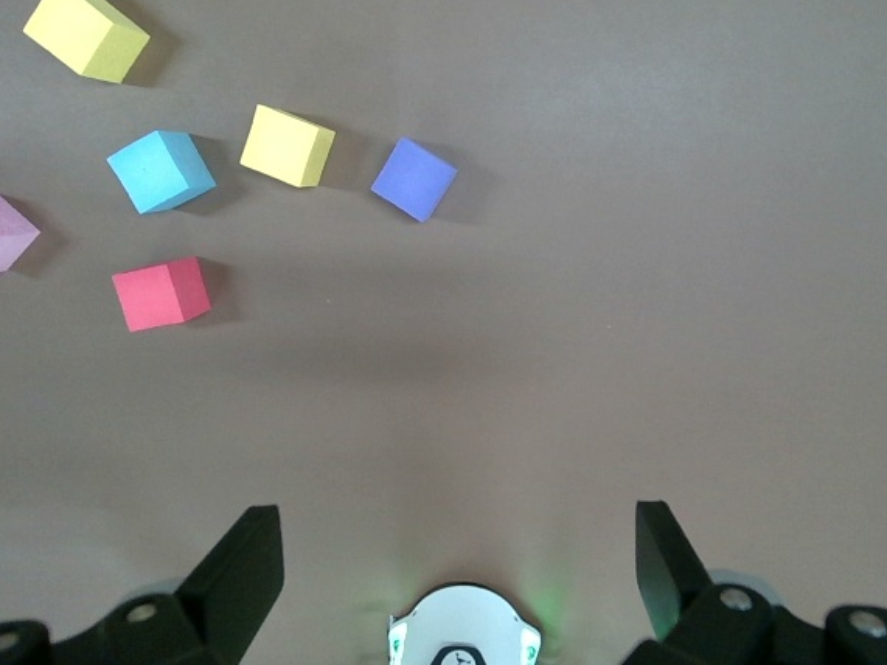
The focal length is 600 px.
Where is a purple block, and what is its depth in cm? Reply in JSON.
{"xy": [413, 177], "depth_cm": 57.5}
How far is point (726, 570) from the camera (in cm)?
72.9
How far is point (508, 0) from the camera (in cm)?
59.4
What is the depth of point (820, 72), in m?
0.602
